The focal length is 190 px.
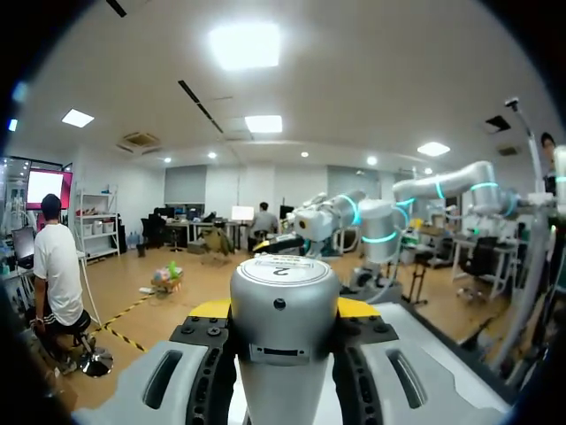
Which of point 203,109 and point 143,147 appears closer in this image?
point 203,109

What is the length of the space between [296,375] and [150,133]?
13.456 ft

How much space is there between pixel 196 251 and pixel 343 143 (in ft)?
13.96

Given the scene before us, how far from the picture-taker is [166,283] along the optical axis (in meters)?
1.95

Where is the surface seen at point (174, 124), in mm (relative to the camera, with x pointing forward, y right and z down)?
(2560, -1991, -1673)

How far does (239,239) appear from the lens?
4851 mm

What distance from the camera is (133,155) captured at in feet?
11.09

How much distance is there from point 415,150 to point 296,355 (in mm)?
4771

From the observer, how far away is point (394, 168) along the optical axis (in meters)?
4.48

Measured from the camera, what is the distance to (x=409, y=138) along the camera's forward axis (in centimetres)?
286.5

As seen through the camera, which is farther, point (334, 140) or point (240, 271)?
point (334, 140)

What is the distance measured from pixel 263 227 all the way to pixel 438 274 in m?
3.71

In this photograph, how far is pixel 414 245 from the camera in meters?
1.91

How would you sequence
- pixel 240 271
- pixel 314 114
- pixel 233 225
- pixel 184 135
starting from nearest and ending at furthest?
1. pixel 240 271
2. pixel 314 114
3. pixel 184 135
4. pixel 233 225

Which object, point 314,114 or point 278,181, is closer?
point 314,114

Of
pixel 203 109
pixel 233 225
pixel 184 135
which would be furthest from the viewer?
pixel 233 225

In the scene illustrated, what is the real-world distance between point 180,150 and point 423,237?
6123 millimetres

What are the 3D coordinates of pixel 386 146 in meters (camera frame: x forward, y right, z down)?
(3.499, 2.190, -1.602)

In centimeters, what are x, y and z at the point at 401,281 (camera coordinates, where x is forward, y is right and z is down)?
(254.2, 185.4, 101.1)

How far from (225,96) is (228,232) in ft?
11.35

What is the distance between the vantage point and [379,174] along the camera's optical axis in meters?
4.40

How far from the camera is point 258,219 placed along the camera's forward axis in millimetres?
3891

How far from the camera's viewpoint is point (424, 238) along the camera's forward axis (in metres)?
3.50
